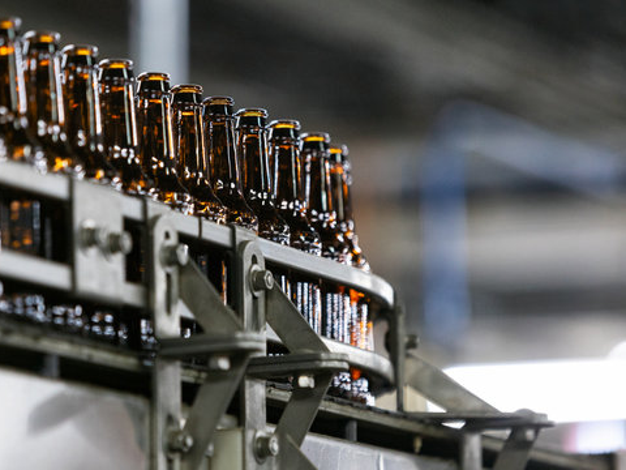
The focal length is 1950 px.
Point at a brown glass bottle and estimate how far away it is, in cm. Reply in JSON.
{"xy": [8, 89], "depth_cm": 140.5}
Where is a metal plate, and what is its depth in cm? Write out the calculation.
Position in the image: (91, 259)
Opposite edges: (91, 183), (101, 299)
Size in pixels = sqrt((101 - 91)**2 + (299 - 183)**2) = 116 px
Physical size ~ 8.2 cm
Depth = focal length * physical size / size in pixels = 1950 * 8.2 / 116 = 137.8 cm
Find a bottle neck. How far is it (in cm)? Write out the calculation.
Position in the image: (44, 92)
Opposite edges: (41, 47), (47, 135)
Size in pixels = sqrt((47 - 41)**2 + (135 - 47)**2) = 88 px
Physical size ~ 6.5 cm
Depth = focal length * physical size / size in pixels = 1950 * 6.5 / 88 = 144.0 cm
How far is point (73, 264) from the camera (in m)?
1.358
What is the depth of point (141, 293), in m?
1.428
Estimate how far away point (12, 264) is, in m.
1.303
